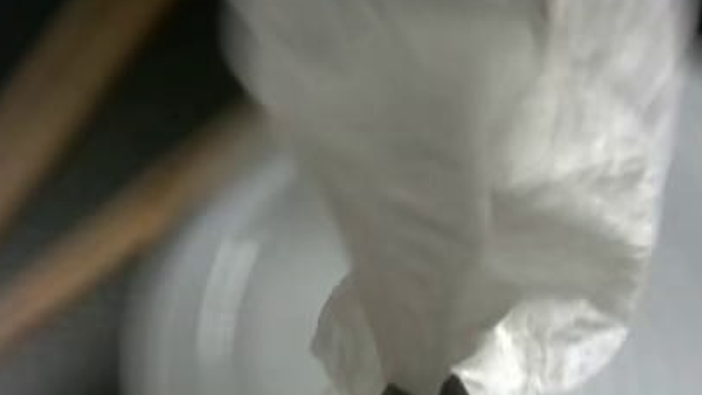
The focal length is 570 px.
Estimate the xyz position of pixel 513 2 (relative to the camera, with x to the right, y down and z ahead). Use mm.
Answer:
(42, -50, 141)

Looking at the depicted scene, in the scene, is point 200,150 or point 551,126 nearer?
point 551,126

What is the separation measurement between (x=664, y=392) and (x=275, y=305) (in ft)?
0.36

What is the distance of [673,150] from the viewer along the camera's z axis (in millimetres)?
136

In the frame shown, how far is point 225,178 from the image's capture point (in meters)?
0.16

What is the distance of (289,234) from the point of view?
0.16 m

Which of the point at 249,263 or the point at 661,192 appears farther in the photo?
the point at 249,263

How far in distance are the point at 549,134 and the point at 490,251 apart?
0.03 m

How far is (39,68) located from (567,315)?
0.16 m

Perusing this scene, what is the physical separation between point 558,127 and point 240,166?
86 millimetres

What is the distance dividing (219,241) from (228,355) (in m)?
0.03

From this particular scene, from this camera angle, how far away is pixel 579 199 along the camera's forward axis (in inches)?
5.53

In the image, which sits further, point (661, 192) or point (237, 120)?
point (237, 120)

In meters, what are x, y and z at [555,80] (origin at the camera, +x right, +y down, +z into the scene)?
(0.052, -0.030, 0.138)

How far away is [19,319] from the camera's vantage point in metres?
0.18

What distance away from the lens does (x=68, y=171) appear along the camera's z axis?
0.17 metres

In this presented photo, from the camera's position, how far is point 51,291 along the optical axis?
7.03 inches

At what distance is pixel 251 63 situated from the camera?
157mm

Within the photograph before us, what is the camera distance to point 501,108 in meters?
0.14

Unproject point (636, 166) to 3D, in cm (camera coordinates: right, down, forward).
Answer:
(7.4, -0.8, 13.7)
